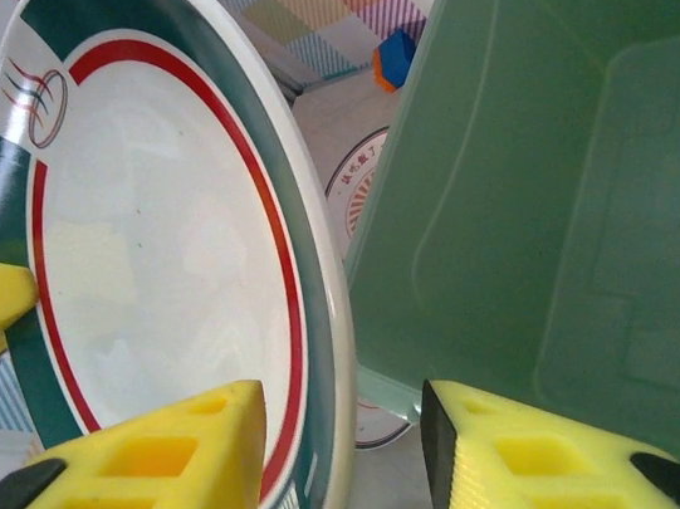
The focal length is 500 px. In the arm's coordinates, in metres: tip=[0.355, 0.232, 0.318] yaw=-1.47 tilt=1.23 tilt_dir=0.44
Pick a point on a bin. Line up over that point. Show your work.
Bin: pixel (547, 254)
Spot straight below the gripper: (343, 405)
Gap right in the picture ≈ -0.039 m (as if seen from straight overhead; perspective puts the point's pixel right of the landing spot)
Gap up in the picture ≈ 0.176 m
Picture right, in the arm's axes = (cos(yaw), sin(yaw)) = (cos(-1.47), sin(-1.47)) = (0.101, -0.995)
Picture up, in the arm's axes = (-sin(yaw), cos(yaw)) = (0.995, 0.101)
Move = gap right · picture right + gap up · picture up = -0.039 · (0.101, -0.995) + 0.176 · (0.995, 0.101) = (0.171, 0.057) m
Target = tip + move = (0.355, 0.232) + (0.171, 0.057) = (0.526, 0.289) m
Length of the move = √(0.171² + 0.057²) = 0.180 m
Already lined up (within 0.02 m)? 0.180 ≥ 0.02, so no
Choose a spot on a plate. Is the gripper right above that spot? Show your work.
Plate: pixel (156, 195)
Spot straight below the gripper: (343, 405)
Gap right in the picture ≈ -0.060 m
Gap up in the picture ≈ 0.072 m
Picture right, in the arm's axes = (cos(yaw), sin(yaw)) = (cos(-1.47), sin(-1.47)) = (0.101, -0.995)
Picture up, in the arm's axes = (-sin(yaw), cos(yaw)) = (0.995, 0.101)
Move = gap right · picture right + gap up · picture up = -0.060 · (0.101, -0.995) + 0.072 · (0.995, 0.101) = (0.066, 0.067) m
Target = tip + move = (0.355, 0.232) + (0.066, 0.067) = (0.421, 0.299) m
Length of the move = √(0.066² + 0.067²) = 0.094 m
Lined up (within 0.02 m)? 0.094 ≥ 0.02, so no
